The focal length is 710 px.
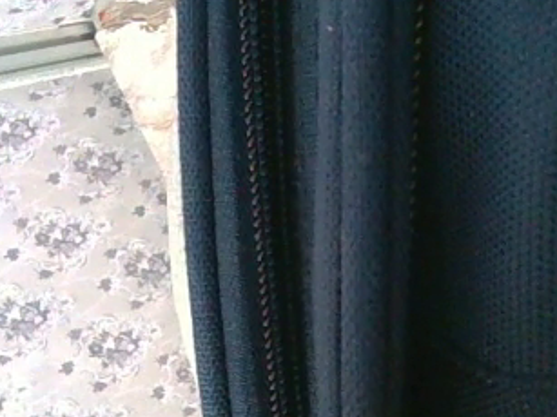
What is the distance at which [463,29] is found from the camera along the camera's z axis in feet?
0.24

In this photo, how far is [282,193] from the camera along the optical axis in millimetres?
97

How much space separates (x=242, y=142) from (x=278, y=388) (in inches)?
1.36

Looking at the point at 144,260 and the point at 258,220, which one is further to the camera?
the point at 144,260

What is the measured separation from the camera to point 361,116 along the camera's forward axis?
0.233 feet

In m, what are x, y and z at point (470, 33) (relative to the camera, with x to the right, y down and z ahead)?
(0.020, -0.018, 0.073)

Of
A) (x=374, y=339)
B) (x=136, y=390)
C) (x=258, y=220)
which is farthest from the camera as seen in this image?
(x=136, y=390)

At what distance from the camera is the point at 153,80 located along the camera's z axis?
64.8 cm

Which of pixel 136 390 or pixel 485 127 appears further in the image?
pixel 136 390

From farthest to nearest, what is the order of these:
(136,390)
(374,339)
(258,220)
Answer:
1. (136,390)
2. (258,220)
3. (374,339)

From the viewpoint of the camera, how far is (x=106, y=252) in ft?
2.35

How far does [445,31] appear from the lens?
0.245 feet

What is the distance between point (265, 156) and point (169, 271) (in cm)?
65.3

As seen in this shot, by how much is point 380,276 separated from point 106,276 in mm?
661

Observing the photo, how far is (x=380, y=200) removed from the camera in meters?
0.07

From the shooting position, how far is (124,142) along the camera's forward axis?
76.6 cm

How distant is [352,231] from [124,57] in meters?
0.64

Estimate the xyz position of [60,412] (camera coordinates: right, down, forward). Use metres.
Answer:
(-0.193, 0.183, 0.643)

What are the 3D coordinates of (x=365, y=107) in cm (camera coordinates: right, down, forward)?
(0.9, -1.0, 7.1)

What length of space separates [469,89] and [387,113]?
0.034 feet

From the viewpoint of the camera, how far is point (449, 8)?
74 millimetres
